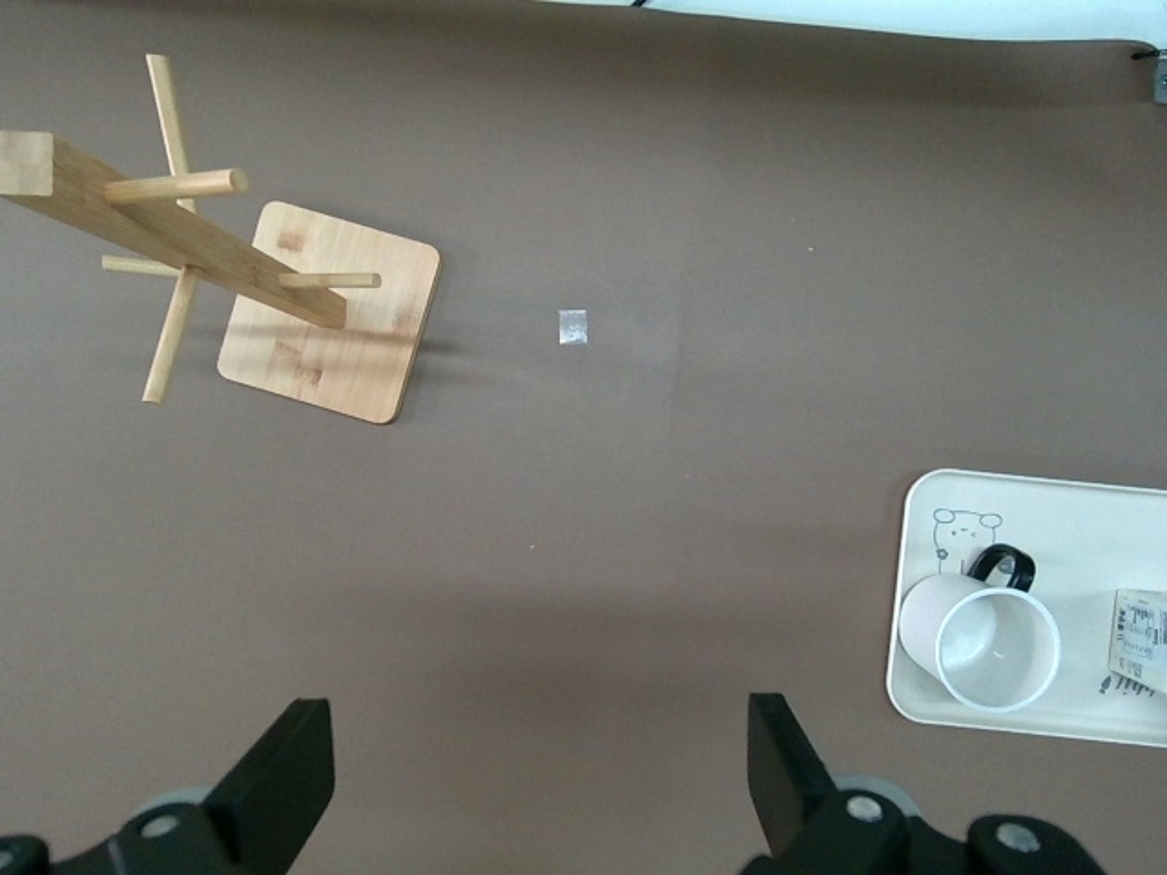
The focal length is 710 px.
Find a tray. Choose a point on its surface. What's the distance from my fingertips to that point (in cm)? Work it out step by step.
Where the fingertips would meet: pixel (544, 712), depth ≈ 16.4 cm
Tray: pixel (1096, 538), depth ≈ 61.1 cm
Forward = object depth − fingertip depth = 61.1 − 16.4 = 44.7 cm
Right of the fingertips ≈ 45.3 cm
Down from the fingertips ≈ 1.9 cm
Distance = √(forward² + right² + down²) = √(44.7² + 45.3² + 1.9²) = 63.7 cm
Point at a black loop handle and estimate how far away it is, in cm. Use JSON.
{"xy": [994, 555], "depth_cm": 57.9}
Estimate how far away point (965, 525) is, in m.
0.612
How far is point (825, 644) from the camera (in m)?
0.615
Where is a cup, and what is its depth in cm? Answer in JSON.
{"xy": [987, 638], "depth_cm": 59.2}
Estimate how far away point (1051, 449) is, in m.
0.614
